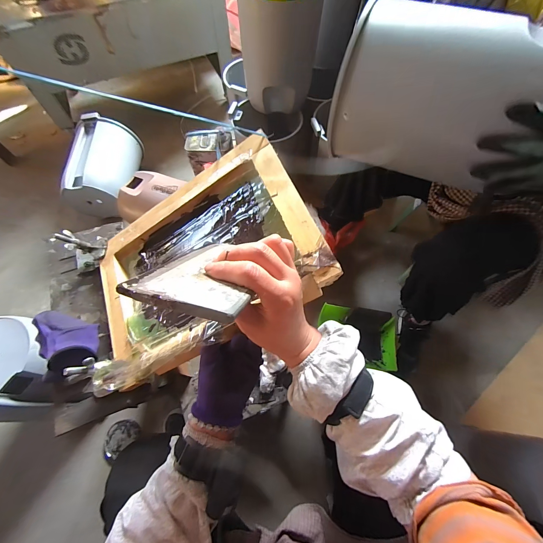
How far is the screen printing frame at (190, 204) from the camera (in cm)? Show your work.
Endpoints: (111, 351), (321, 231)
Physical span ≈ 36.4 cm
Apparent span = √((321 − 111)² + (351 − 231)²) = 242 px
Focal length ≈ 260 px
Distance = focal length × physical span ÷ apparent span = 260 × 36.4 ÷ 242 = 39.1 cm
